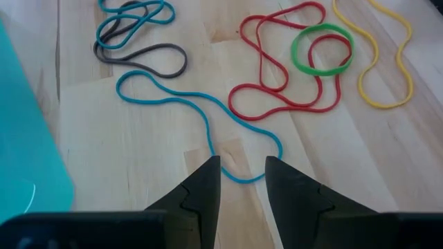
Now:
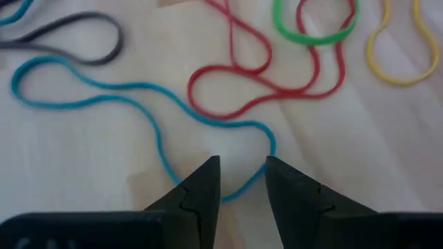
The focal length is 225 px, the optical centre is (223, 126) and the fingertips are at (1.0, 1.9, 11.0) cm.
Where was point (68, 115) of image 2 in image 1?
[149, 109]
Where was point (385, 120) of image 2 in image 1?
[368, 133]
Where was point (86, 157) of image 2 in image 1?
[158, 137]
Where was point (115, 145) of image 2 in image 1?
[178, 131]
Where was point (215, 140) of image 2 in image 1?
[245, 134]
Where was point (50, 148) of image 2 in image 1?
[136, 129]
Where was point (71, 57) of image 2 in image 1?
[153, 72]
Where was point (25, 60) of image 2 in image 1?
[125, 72]
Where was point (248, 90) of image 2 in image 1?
[270, 102]
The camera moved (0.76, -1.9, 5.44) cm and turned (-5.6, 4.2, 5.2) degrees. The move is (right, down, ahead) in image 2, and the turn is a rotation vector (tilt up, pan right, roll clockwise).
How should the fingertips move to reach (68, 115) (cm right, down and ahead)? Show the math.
Same point in image 1: (149, 109)
Lens distortion: small
Corrected for the turn = (149, 109) rotated by (5.6, -4.2, -5.2) degrees = (127, 94)
Shift in x = 127 - 68 = 59 px
Pixels from centre = 127 - 223 = -96 px
Depth = (focal length · move right - pixels from centre · move ahead) / shift = (225 · 0.76 - (-96) · 5.44) / 59 = (171 - (-522.24)) / 59 = 693.24 / 59 = 11.7 cm
Right of the camera = (x - centre x) · depth / focal length = (68 - 223) · 11.7 / 225 = -8.1 cm
Down from the camera = (y - centre y) · depth / focal length = (115 - 126) · 11.7 / 225 = -0.6 cm
Offset = (right, down, depth) - fingertips = (-8.1, -0.6, 11.7) - (1.0, 1.9, 11.0) = (-9.1, -2.5, 0.7) cm
Between the fingers? no
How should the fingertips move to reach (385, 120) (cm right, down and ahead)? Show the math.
Same point in image 1: (368, 133)
Lens distortion: small
Corrected for the turn = (368, 133) rotated by (5.6, -4.2, -5.2) degrees = (345, 99)
Shift in x = 345 - 385 = -40 px
Pixels from centre = 345 - 223 = 122 px
Depth = (focal length · move right - pixels from centre · move ahead) / shift = (225 · 0.76 - 122 · 5.44) / (-40) = (171 - 663.68) / (-40) = -492.68 / (-40) = 12.3 cm
Right of the camera = (x - centre x) · depth / focal length = (385 - 223) · 12.3 / 225 = 8.9 cm
Down from the camera = (y - centre y) · depth / focal length = (120 - 126) · 12.3 / 225 = -0.3 cm
Offset = (right, down, depth) - fingertips = (8.9, -0.3, 12.3) - (1.0, 1.9, 11.0) = (7.9, -2.2, 1.3) cm
Between the fingers? no
